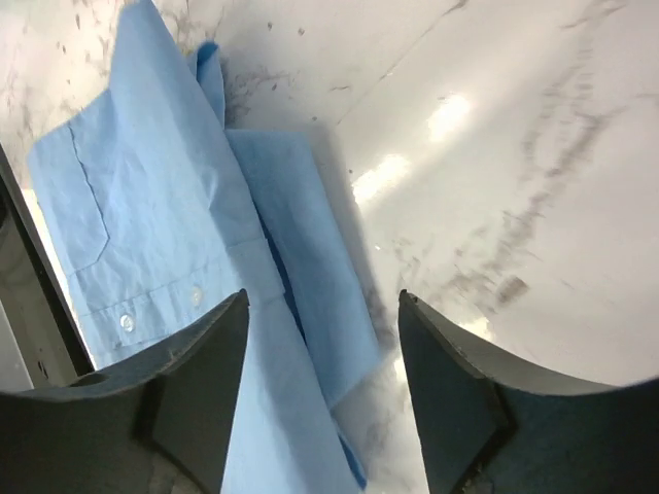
**Question:** With the camera turning leftward, would whatever is at the centre of the current view leave the shot later or earlier than the blue cloth at pixel column 159, row 200?
**Answer:** earlier

**Question:** Using clock directions with 12 straight ahead, is the button at pixel column 127, row 321 nearer 9 o'clock or 3 o'clock for someone in front of the camera facing it?
**Answer:** 3 o'clock

**Question:** If air were blown at the blue cloth at pixel column 159, row 200 from the outside inward toward the photo's middle, which way would the blue cloth at pixel column 159, row 200 be pushed, left or right?
**Answer:** right

